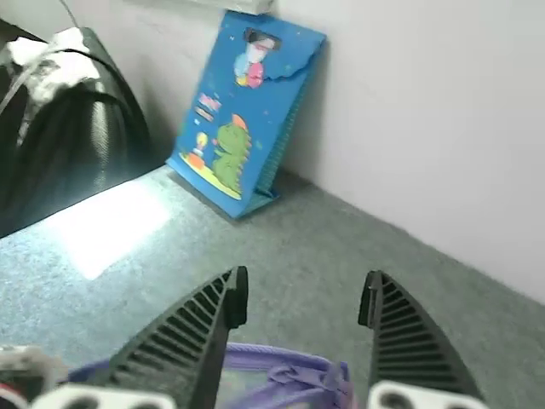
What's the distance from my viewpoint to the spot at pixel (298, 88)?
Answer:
484 mm
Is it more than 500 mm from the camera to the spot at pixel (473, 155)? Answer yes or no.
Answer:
No
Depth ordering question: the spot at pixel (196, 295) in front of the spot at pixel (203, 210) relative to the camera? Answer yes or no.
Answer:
Yes
